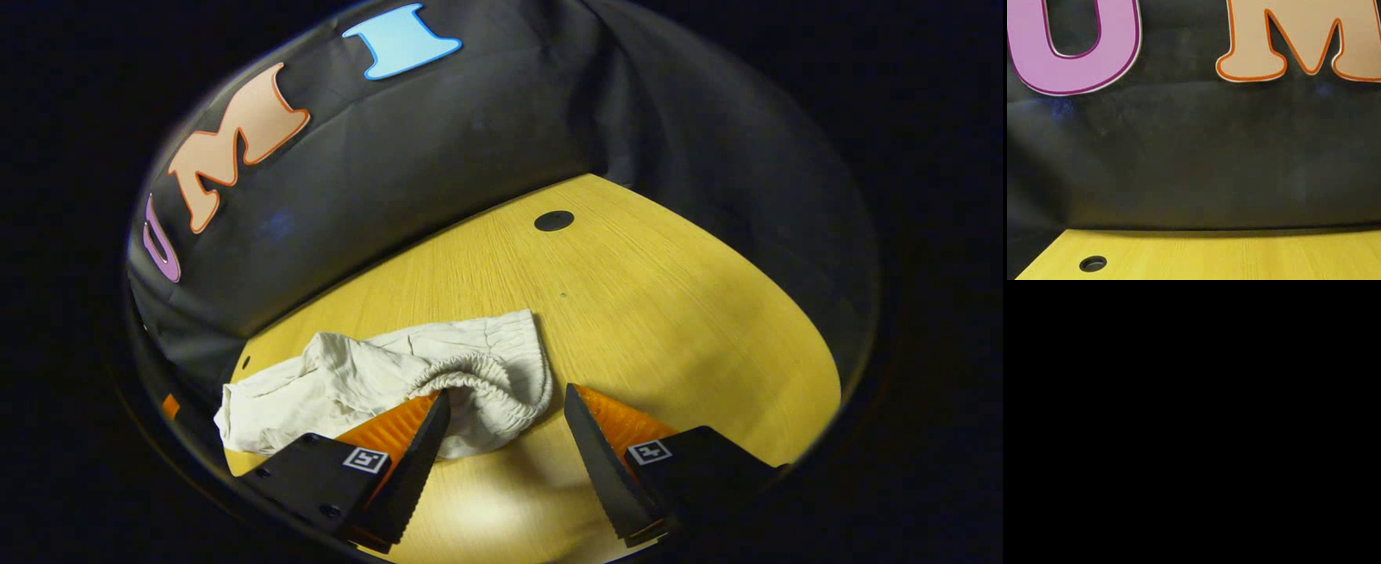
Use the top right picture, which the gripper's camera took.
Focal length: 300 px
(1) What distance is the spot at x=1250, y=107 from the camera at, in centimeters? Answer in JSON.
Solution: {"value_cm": 44.1}
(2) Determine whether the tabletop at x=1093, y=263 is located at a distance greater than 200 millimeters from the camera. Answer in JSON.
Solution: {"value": true}
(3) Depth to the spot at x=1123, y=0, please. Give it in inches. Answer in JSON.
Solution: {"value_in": 15.5}
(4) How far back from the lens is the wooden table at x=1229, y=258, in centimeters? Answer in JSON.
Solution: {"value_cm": 44.4}
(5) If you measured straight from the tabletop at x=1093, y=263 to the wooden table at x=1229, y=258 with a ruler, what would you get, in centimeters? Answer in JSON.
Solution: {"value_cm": 24.2}
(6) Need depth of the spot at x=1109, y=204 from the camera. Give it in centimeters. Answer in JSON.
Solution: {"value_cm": 51.7}
